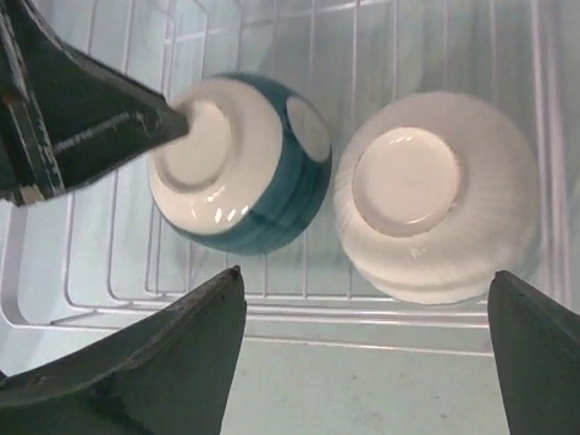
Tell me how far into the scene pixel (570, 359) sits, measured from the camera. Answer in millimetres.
82

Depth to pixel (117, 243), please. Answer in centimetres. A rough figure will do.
45

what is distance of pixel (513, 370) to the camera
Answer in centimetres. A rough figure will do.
12

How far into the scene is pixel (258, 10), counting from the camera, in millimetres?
414

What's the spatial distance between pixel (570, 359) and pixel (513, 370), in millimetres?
37

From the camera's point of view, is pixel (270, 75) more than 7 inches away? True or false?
True

